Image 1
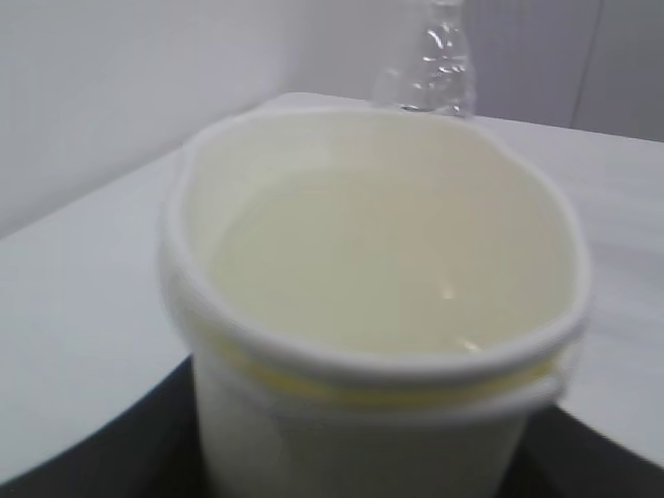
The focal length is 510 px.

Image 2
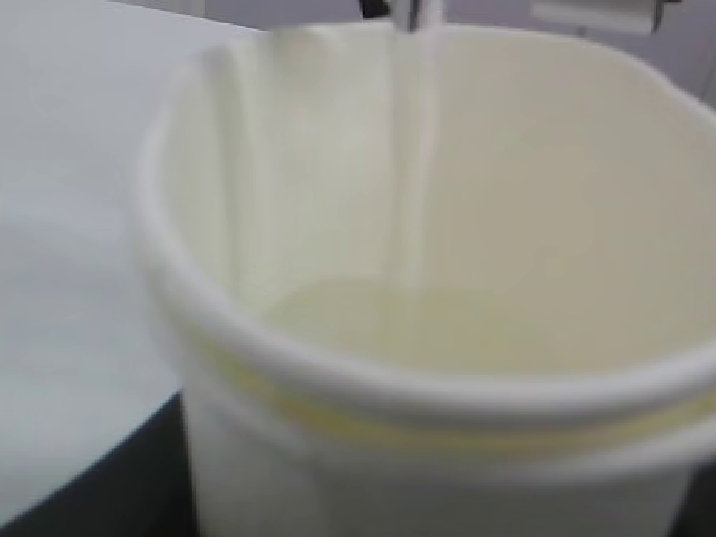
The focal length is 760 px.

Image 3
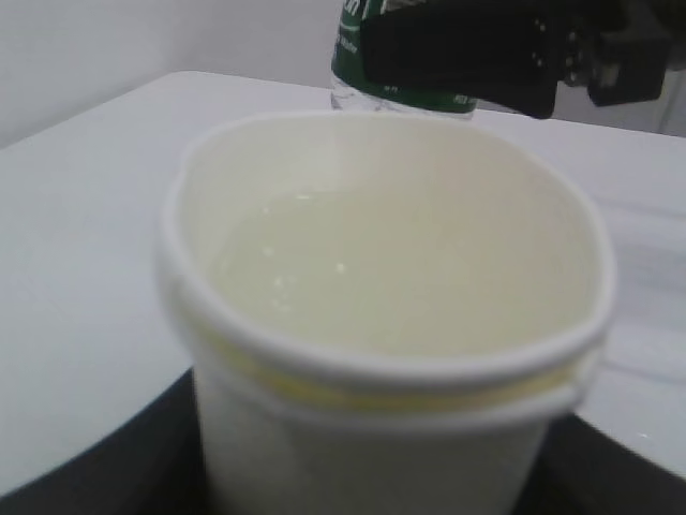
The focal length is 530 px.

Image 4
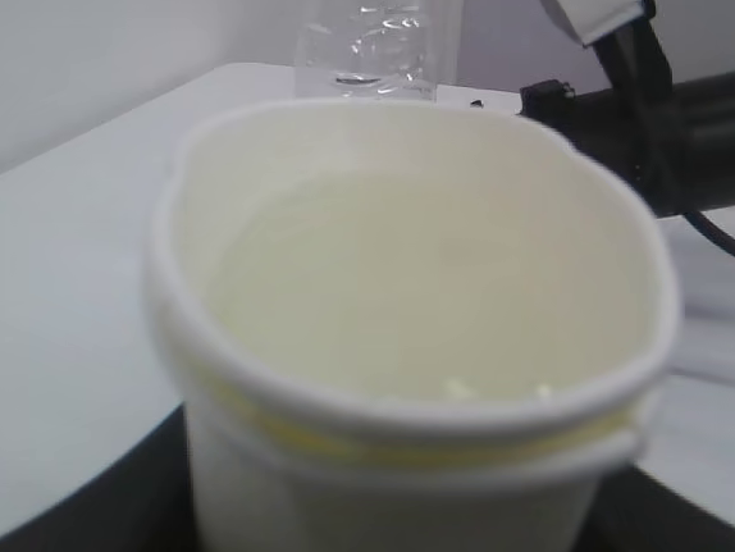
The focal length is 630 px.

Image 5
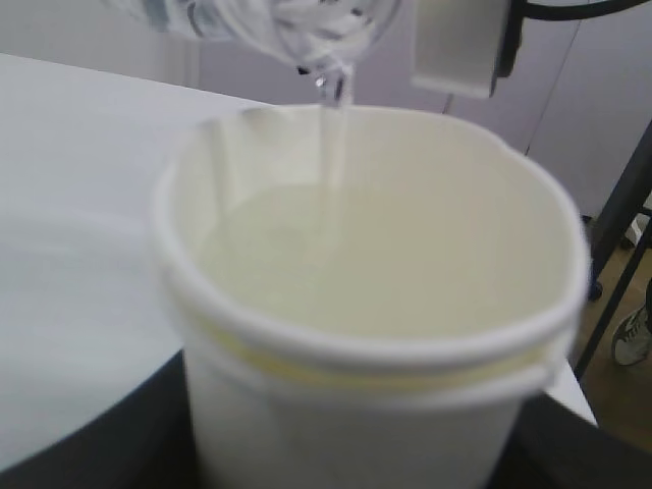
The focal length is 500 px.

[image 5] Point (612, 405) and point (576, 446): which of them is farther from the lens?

point (612, 405)

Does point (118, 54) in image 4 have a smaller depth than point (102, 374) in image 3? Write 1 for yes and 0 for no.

0

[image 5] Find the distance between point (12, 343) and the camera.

roughly 19.8 cm

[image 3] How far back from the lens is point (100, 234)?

roughly 31.1 cm

